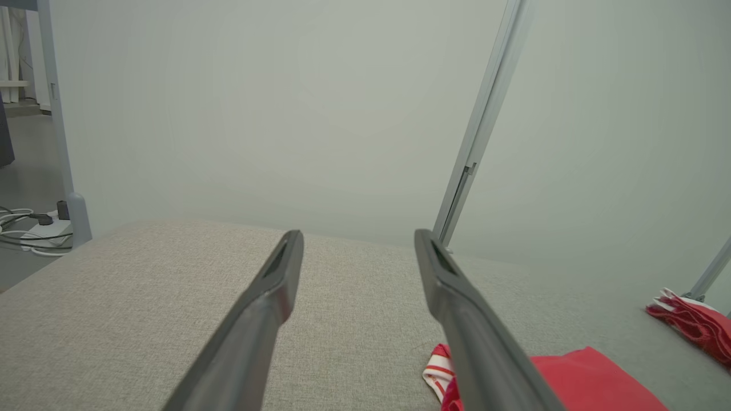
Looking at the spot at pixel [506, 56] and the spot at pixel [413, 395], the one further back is the spot at pixel [506, 56].
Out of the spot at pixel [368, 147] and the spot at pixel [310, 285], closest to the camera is the spot at pixel [310, 285].
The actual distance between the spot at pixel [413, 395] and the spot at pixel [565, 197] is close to 80.9 cm.
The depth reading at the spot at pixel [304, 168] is 71.2 cm.
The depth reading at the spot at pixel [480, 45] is 63.6 cm.
